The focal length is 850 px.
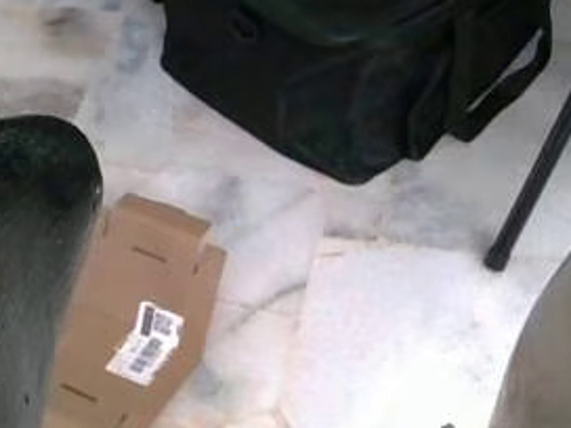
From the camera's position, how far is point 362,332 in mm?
868

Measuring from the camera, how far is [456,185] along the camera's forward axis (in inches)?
38.81

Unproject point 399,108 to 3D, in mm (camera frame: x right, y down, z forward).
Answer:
(127, -117, 911)

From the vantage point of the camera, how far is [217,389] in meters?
0.825

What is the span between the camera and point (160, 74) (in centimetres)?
106.7

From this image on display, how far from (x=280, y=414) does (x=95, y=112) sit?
44.4 centimetres

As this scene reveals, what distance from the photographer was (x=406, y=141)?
0.963 metres

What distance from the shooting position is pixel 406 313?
883 mm

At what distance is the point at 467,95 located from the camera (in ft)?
3.164

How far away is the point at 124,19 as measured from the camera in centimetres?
112.9

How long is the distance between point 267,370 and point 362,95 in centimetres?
29.5

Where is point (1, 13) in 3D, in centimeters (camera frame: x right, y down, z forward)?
(-38.7, -27.4, 112.3)

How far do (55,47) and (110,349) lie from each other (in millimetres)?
465

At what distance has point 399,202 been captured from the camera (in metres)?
0.967

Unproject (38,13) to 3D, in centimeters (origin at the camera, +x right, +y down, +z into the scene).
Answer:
(-33.6, -27.5, 112.7)
